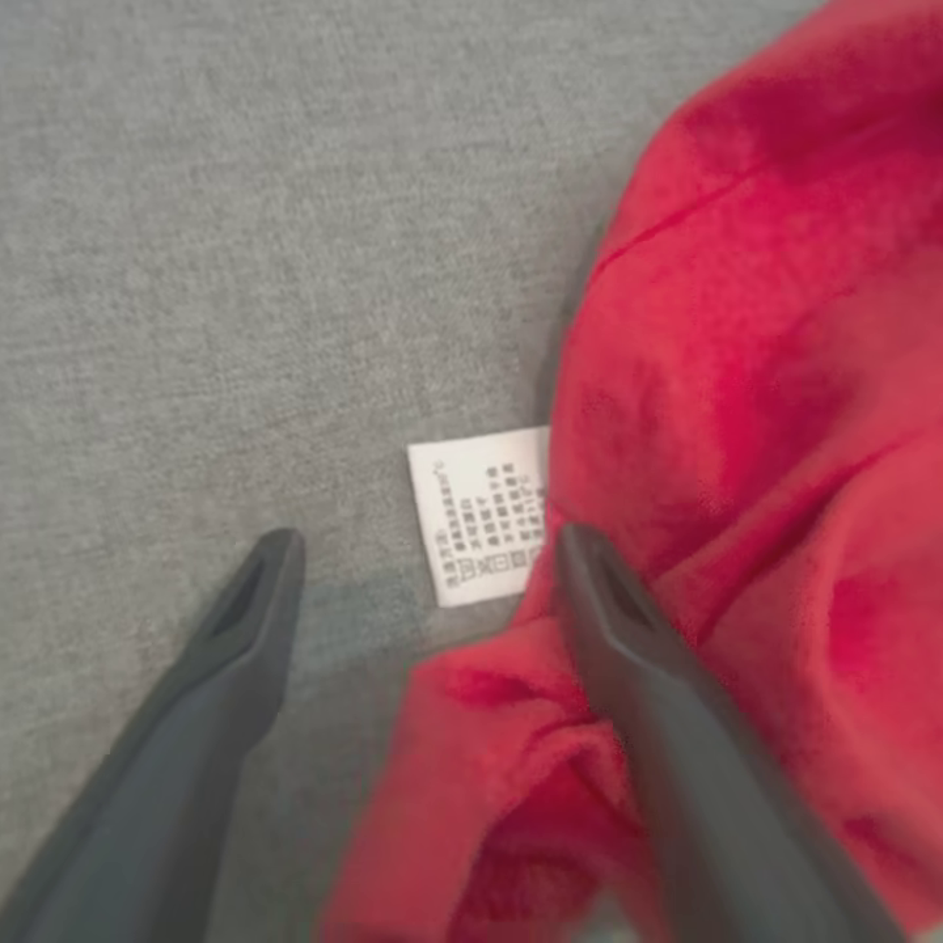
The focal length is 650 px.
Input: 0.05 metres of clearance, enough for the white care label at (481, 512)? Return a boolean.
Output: True
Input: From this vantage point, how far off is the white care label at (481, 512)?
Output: 4.0 inches
